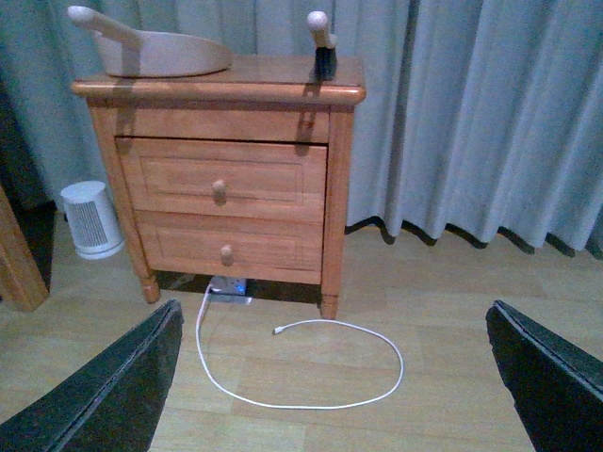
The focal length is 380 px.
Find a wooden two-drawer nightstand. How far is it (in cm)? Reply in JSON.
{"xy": [227, 162], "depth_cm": 65.7}
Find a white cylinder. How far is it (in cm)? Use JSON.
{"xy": [89, 207], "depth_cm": 97.6}
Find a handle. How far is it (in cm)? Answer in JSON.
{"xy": [317, 18], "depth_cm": 50.8}
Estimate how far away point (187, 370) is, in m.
0.746
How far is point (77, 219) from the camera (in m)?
0.999
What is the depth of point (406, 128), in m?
0.900
